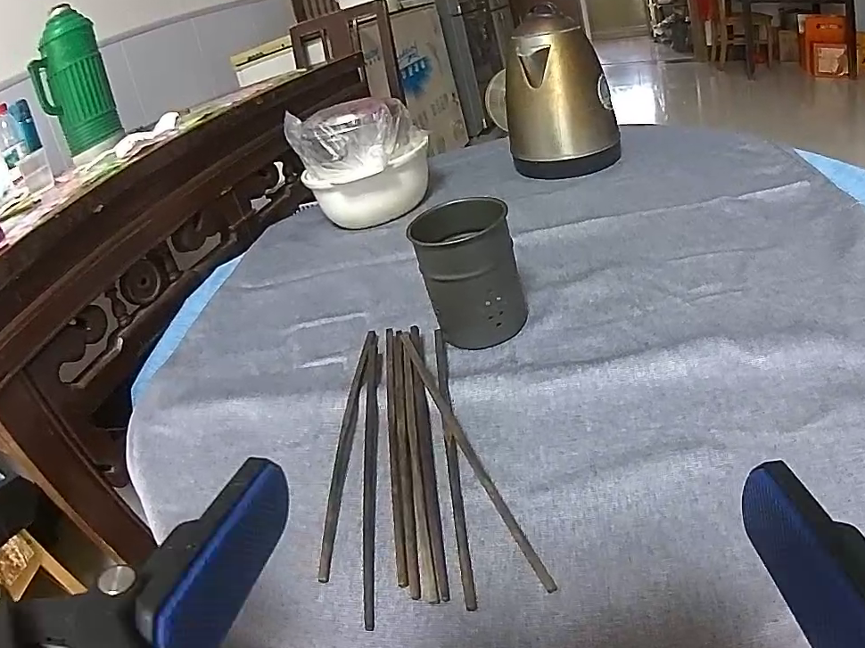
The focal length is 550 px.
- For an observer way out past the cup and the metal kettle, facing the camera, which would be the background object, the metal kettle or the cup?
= the cup
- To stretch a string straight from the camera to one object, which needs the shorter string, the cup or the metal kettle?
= the cup
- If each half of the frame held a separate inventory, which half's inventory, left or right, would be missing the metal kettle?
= left
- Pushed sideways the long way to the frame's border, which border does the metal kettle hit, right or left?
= left
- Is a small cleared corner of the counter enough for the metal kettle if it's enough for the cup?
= no
